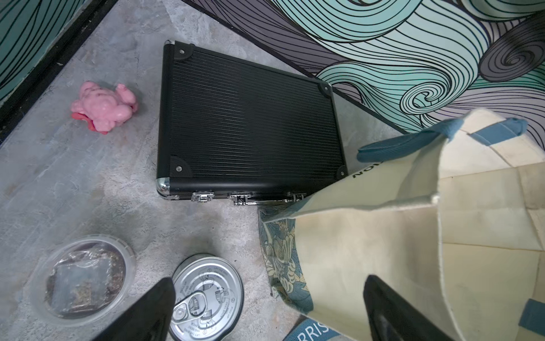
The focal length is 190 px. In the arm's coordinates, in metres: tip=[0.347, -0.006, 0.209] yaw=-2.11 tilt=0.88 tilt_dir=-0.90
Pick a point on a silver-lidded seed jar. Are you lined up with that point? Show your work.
Silver-lidded seed jar: pixel (212, 292)
Going straight down, the gripper lands at: (223, 263)
Error right in the picture ≈ -0.009 m
Error up in the picture ≈ -0.025 m
Picture right, in the arm's axes = (cos(yaw), sin(yaw)) = (cos(-2.11), sin(-2.11)) = (-0.513, -0.858)
Picture up, in the arm's axes = (-sin(yaw), cos(yaw)) = (0.858, -0.513)
Move = error right × picture right + error up × picture up = -0.009 × (-0.513, -0.858) + (-0.025) × (0.858, -0.513) = (-0.017, 0.021) m
Goal = tip + move = (0.347, -0.006) + (-0.017, 0.021) = (0.330, 0.015) m
Distance to move = √((-0.017)² + 0.021²) = 0.027 m
Lined up (within 0.02 m)? 0.027 ≥ 0.02, so no
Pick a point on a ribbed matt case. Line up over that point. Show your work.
Ribbed matt case: pixel (250, 126)
Going straight down, the gripper lands at: (223, 263)
Error right in the picture ≈ 0.028 m
Error up in the picture ≈ 0.167 m
Picture right, in the arm's axes = (cos(yaw), sin(yaw)) = (cos(-2.11), sin(-2.11)) = (-0.513, -0.858)
Picture up, in the arm's axes = (-sin(yaw), cos(yaw)) = (0.858, -0.513)
Move = error right × picture right + error up × picture up = 0.028 × (-0.513, -0.858) + 0.167 × (0.858, -0.513) = (0.129, -0.110) m
Goal = tip + move = (0.347, -0.006) + (0.129, -0.110) = (0.476, -0.116) m
Distance to move = √(0.129² + (-0.110)²) = 0.170 m
Lined up before the move (within 0.02 m)? 0.170 ≥ 0.02, so no
